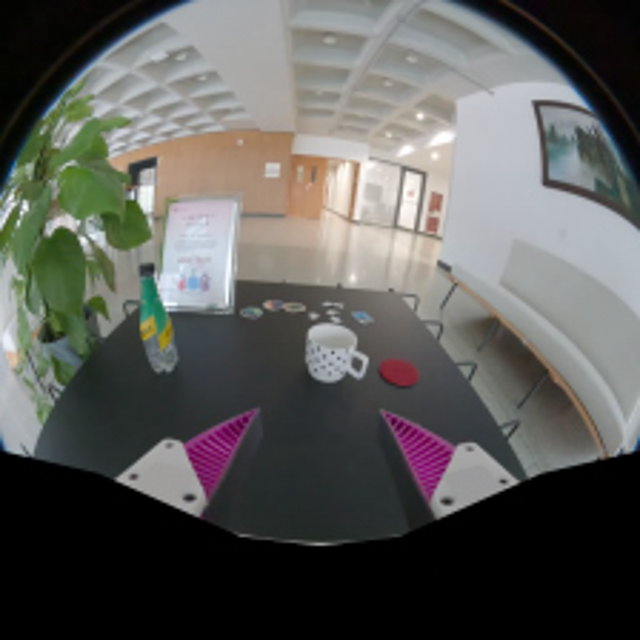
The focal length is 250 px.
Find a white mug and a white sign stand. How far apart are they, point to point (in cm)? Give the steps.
White mug: pixel (335, 352), depth ≈ 42.3 cm
White sign stand: pixel (198, 252), depth ≈ 61.1 cm
Offset in the image plane ≈ 43.2 cm
Depth offset = 61.1 − 42.3 = 18.8 cm
Distance = √(offset in the image plane² + depth offset²) = √(43.2² + 18.8²) = 47.1 cm
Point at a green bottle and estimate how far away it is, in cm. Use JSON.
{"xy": [158, 324], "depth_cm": 36.2}
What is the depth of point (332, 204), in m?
7.36
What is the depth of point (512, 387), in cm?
104.6
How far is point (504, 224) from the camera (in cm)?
199.9
